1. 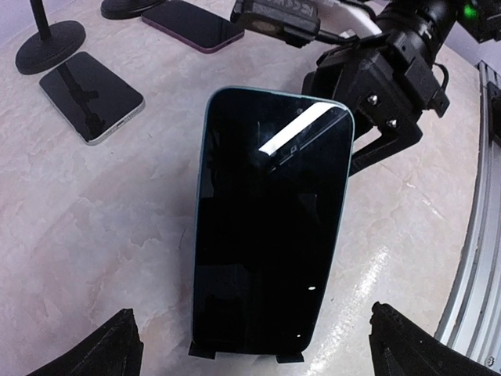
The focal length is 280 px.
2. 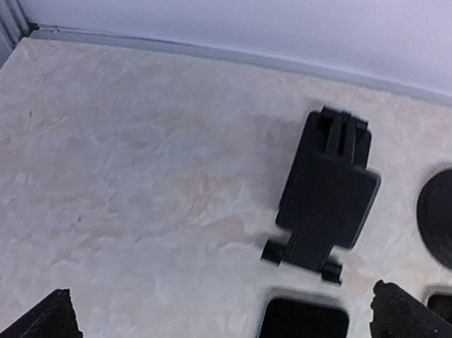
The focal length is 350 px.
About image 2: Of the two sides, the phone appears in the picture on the right.
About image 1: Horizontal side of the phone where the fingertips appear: right
